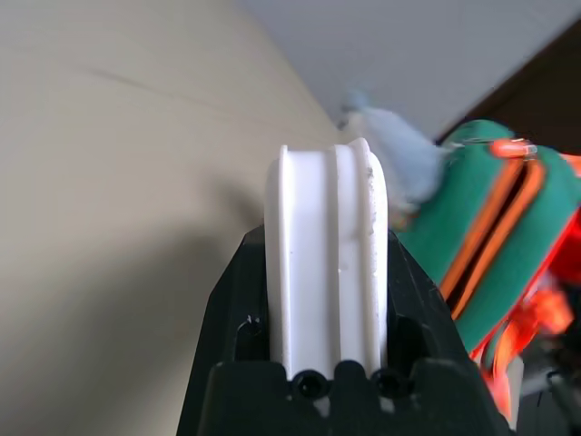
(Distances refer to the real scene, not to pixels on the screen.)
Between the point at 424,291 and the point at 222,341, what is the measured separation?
47mm

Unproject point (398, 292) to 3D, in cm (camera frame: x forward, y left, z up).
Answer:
(8.3, -2.5, -1.7)

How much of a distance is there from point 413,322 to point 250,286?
0.038 meters

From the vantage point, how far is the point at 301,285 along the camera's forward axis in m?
0.081

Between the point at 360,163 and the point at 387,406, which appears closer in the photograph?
the point at 387,406

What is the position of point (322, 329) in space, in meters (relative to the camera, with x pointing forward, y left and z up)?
(0.079, -0.007, -0.024)

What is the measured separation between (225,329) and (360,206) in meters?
0.040

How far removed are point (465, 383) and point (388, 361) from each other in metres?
0.021

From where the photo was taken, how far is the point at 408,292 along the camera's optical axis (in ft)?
0.273

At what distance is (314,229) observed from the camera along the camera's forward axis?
83 millimetres

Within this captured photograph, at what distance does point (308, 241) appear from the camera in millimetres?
83

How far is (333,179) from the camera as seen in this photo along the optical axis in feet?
0.278

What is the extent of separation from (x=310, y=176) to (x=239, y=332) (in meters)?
0.039

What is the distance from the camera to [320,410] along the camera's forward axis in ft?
0.187

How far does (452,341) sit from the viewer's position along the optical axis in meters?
0.071

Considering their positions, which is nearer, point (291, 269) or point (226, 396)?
point (226, 396)

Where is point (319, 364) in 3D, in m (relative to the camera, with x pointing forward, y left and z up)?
(0.078, -0.006, -0.031)

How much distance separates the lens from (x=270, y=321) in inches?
3.24

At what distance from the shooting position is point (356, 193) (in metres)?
0.083

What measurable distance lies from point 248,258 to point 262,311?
0.019 metres
